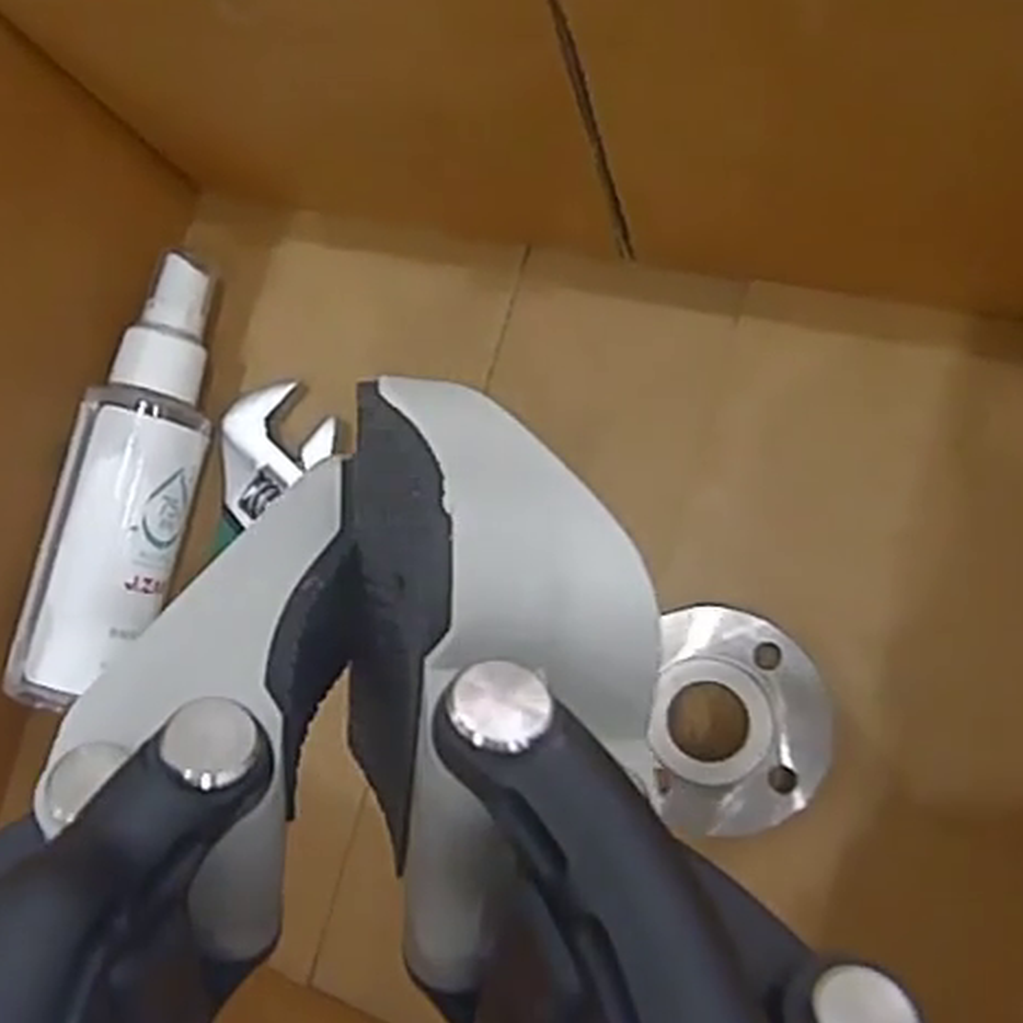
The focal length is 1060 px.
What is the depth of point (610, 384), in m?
0.287
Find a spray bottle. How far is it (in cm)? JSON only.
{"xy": [123, 513], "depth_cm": 29.0}
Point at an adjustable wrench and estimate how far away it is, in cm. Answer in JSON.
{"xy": [266, 445], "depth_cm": 30.5}
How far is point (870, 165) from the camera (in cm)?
20.3
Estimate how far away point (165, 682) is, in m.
0.097
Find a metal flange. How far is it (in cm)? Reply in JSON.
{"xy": [737, 719], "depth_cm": 25.4}
